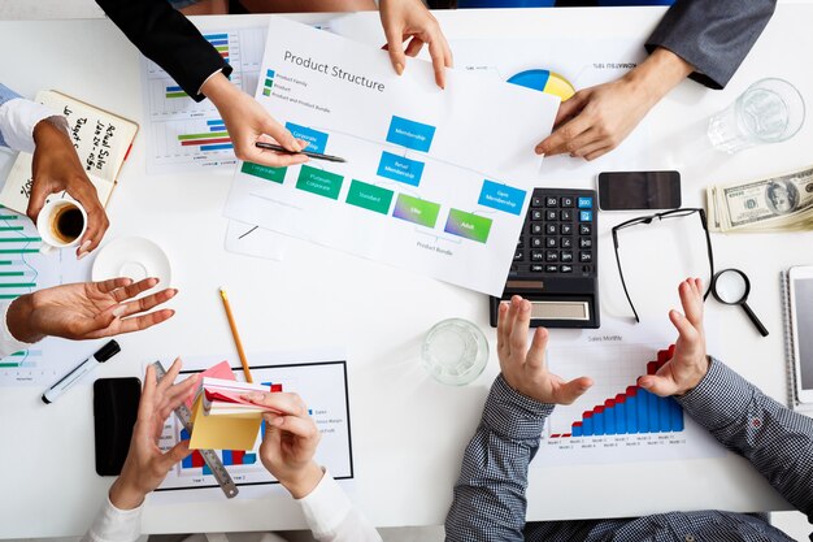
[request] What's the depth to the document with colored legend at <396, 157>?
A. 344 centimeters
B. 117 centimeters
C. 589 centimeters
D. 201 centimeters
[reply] B
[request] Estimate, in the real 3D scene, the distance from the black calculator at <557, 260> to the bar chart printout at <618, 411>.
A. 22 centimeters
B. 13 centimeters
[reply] A
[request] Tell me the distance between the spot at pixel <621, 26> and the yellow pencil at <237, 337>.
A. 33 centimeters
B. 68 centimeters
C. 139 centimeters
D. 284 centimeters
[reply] B
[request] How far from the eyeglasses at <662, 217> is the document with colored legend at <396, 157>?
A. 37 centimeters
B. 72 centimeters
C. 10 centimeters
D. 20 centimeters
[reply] A
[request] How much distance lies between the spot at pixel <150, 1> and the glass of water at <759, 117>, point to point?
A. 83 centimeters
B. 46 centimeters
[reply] A
